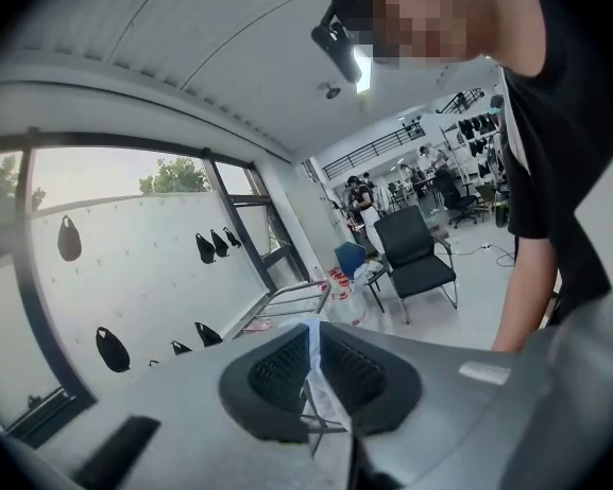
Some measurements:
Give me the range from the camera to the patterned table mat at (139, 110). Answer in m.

Not in this picture

